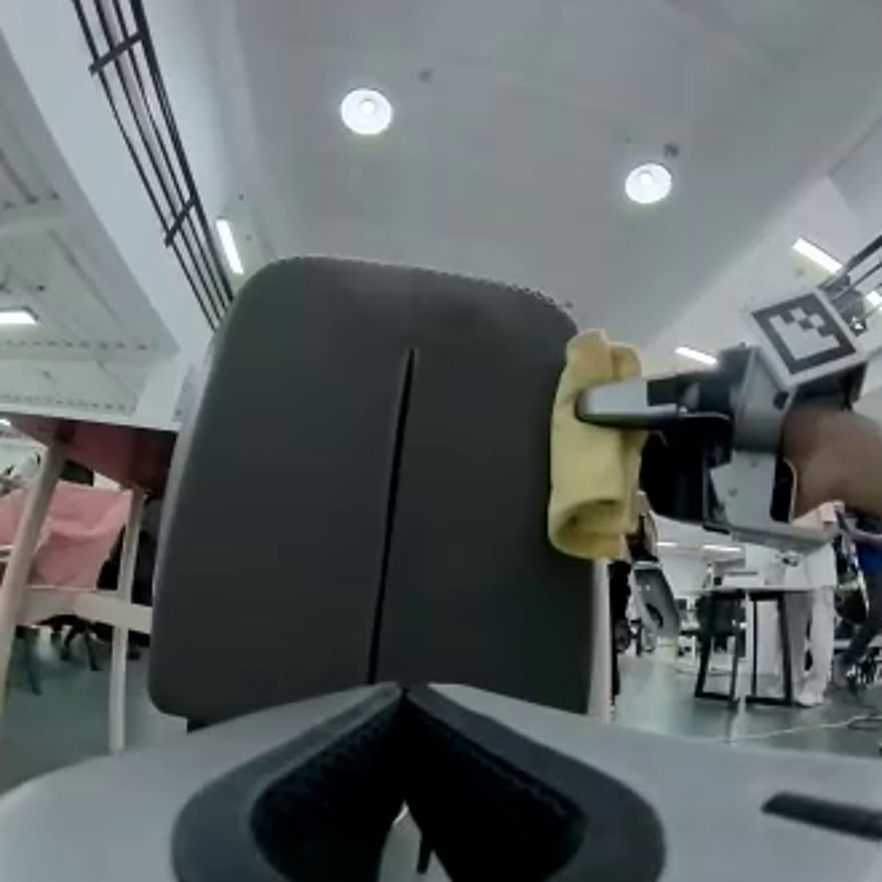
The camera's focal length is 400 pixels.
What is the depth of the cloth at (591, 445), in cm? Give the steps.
Real size ≈ 6.6 cm
Edge pixels: (550, 444), (641, 447)
Apparent size = √((641 − 550)² + (447 − 444)²) = 91 px
Depth = focal length × real size / apparent size = 400 × 6.6 / 91 = 29.0 cm
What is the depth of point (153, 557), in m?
2.323
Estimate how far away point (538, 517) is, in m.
0.315
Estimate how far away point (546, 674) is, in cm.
30.8
